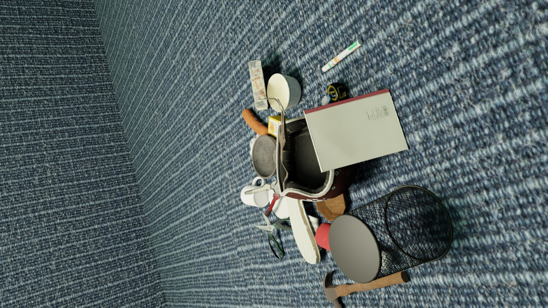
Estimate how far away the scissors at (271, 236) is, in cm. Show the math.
Edge pixels: (287, 218), (278, 258)
Physical span across the line of sight ≈ 14.5 cm
Apparent span = √((287 − 278)² + (258 − 218)²) = 41 px
Focal length ≈ 390 px
Distance from the camera = focal length × physical span ÷ apparent span = 390 × 14.5 ÷ 41 = 137.9 cm
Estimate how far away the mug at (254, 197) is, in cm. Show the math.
Edge pixels: (257, 176), (257, 207)
Physical span across the line of sight ≈ 11.3 cm
Apparent span = 207 − 176 = 31 px
Distance from the camera = focal length × physical span ÷ apparent span = 390 × 11.3 ÷ 31 = 142.2 cm
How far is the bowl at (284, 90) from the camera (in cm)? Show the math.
Edge pixels: (279, 73), (279, 112)
Physical span across the line of sight ≈ 11.8 cm
Apparent span = 112 − 73 = 39 px
Distance from the camera = focal length × physical span ÷ apparent span = 390 × 11.8 ÷ 39 = 118.0 cm
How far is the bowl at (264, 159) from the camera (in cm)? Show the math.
Edge pixels: (264, 134), (264, 178)
Physical span across the line of sight ≈ 14.6 cm
Apparent span = 178 − 134 = 44 px
Distance from the camera = focal length × physical span ÷ apparent span = 390 × 14.6 ÷ 44 = 129.4 cm
